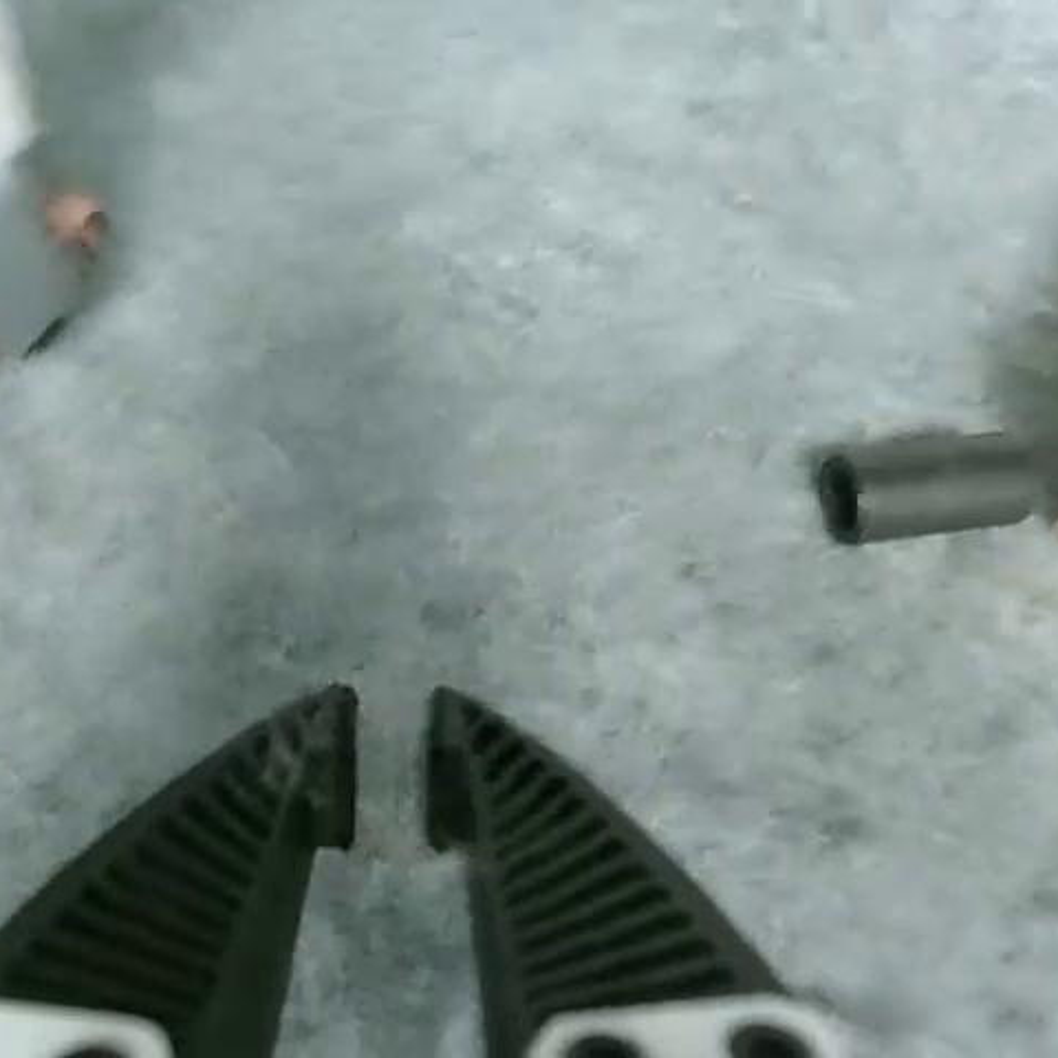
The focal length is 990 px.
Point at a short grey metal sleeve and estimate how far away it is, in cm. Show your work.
Pixel: (951, 483)
Opposite edges: (923, 438), (935, 532)
Apparent size = sqrt((935 - 923)^2 + (532 - 438)^2) = 95 px
Actual size: about 1.8 cm
Distance = focal length * actual size / apparent size = 990 * 1.8 / 95 = 18.8 cm
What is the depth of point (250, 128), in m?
0.24
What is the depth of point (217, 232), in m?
0.23
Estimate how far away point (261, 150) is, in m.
0.24
